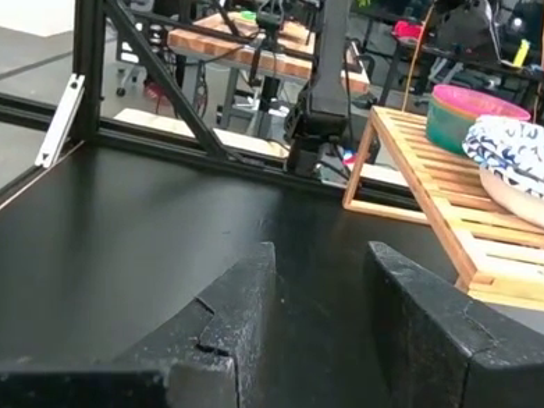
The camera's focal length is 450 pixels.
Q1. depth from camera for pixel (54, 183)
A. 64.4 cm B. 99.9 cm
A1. A.

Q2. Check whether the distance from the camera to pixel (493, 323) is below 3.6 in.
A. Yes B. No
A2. A.

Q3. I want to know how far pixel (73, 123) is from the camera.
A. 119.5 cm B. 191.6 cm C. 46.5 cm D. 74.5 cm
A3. D.

